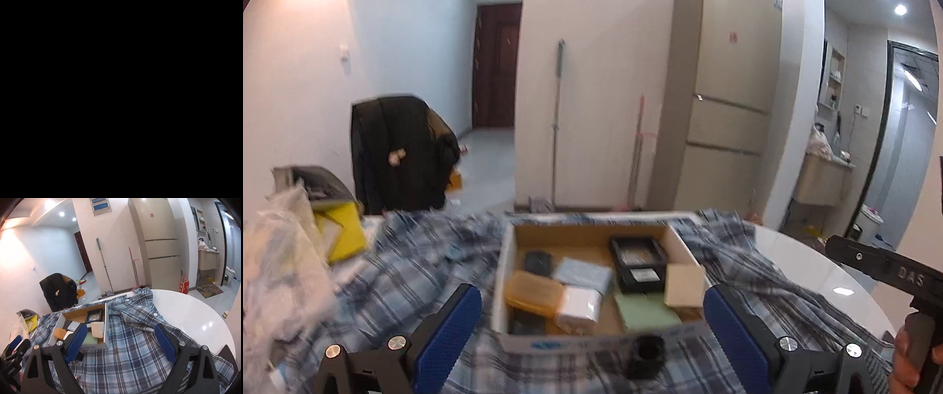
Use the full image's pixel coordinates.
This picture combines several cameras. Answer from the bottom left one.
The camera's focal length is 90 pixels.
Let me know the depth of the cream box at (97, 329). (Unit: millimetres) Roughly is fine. approximately 271 millimeters
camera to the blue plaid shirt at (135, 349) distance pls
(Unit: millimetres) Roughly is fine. approximately 233 millimeters
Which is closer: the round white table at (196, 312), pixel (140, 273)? the round white table at (196, 312)
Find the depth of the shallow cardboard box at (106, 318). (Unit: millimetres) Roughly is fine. approximately 313 millimeters
